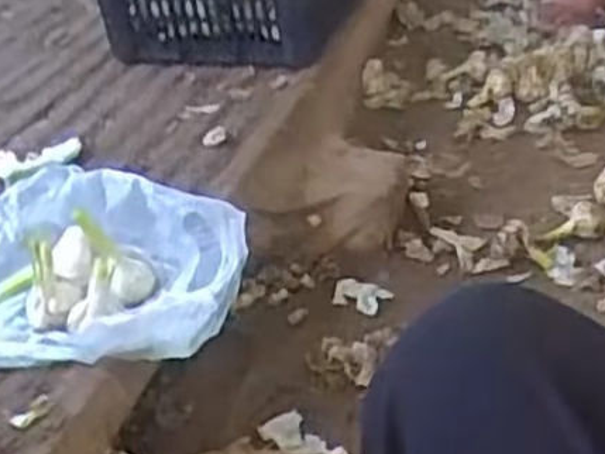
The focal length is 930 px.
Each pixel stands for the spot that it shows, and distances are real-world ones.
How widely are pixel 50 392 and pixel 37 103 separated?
59.8 centimetres

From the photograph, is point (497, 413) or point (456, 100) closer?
point (497, 413)

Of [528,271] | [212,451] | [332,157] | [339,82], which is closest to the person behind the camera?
[212,451]

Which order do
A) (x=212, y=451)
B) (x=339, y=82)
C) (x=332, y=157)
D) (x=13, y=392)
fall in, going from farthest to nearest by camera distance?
1. (x=339, y=82)
2. (x=332, y=157)
3. (x=212, y=451)
4. (x=13, y=392)

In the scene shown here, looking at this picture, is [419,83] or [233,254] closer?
[233,254]

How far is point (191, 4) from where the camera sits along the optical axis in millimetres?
1304

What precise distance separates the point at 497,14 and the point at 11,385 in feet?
3.31

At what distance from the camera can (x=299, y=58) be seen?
1293mm

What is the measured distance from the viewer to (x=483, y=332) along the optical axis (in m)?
0.38

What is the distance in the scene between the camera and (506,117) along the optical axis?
128.0cm

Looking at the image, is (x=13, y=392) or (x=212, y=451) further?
(x=212, y=451)

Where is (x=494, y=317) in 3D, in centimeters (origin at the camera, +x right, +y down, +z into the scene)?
(8.1, 3.8, 38.3)

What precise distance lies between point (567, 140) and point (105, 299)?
660 mm

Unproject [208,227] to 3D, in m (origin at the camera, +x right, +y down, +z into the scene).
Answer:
(-0.084, 0.001, 0.904)

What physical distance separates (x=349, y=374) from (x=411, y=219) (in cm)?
25.3

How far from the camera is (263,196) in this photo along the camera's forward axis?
42.51 inches

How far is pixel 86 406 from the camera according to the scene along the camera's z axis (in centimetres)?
80.1

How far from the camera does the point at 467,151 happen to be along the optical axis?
1.24 metres

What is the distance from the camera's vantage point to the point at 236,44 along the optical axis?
4.270ft

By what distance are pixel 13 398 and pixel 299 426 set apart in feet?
0.84

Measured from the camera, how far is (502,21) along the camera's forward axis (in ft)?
4.88

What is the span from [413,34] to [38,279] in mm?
808

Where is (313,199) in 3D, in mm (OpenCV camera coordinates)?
(16, -31, 1092)
